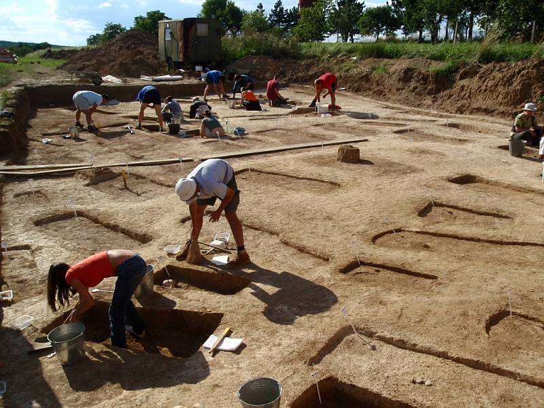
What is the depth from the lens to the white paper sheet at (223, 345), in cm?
406.6
